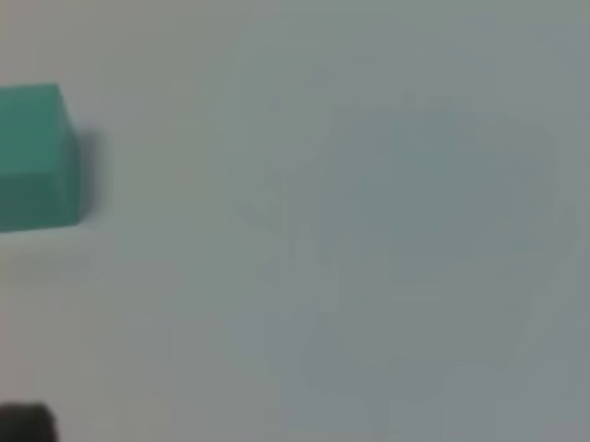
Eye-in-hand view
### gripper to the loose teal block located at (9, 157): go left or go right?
Left.

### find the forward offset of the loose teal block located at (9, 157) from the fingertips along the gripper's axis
26.1 cm.

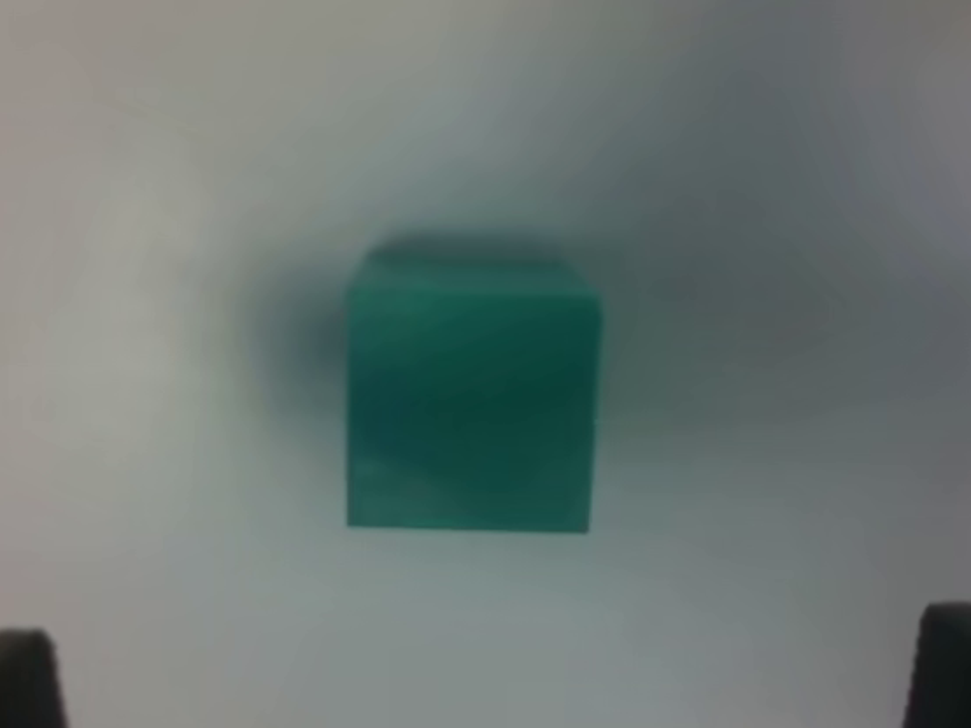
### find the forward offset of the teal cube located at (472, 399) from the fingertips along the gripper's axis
6.1 cm.

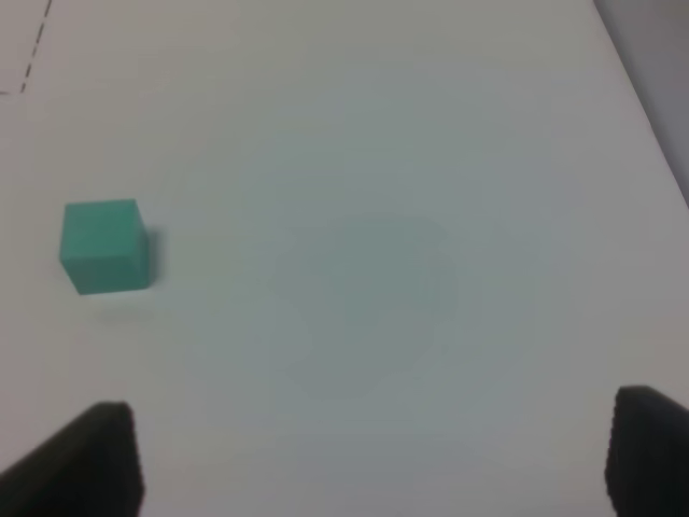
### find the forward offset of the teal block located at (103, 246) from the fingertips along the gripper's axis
26.1 cm.

